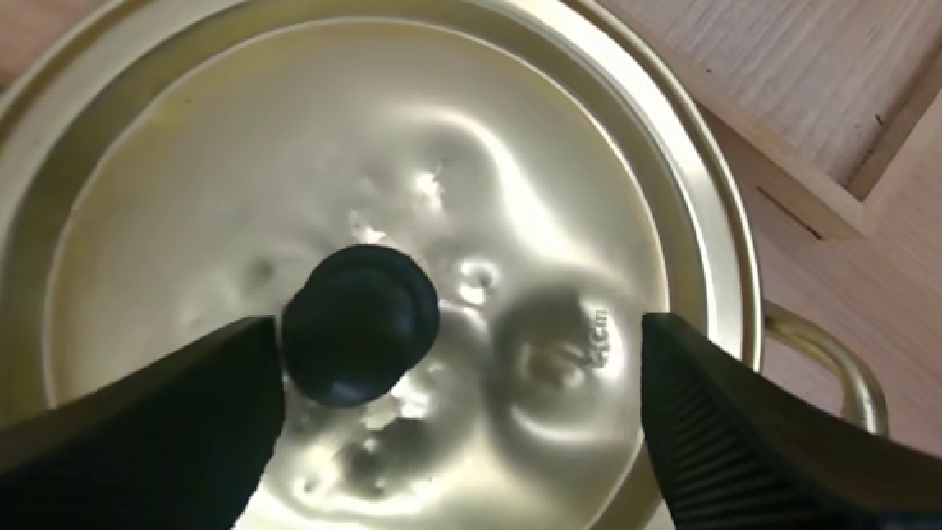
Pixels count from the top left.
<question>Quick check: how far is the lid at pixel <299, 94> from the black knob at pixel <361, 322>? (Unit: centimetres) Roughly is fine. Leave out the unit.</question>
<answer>6</answer>
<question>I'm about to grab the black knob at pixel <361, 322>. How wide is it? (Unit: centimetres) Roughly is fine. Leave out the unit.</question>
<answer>3</answer>
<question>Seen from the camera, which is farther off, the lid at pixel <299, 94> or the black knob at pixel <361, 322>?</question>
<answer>lid</answer>
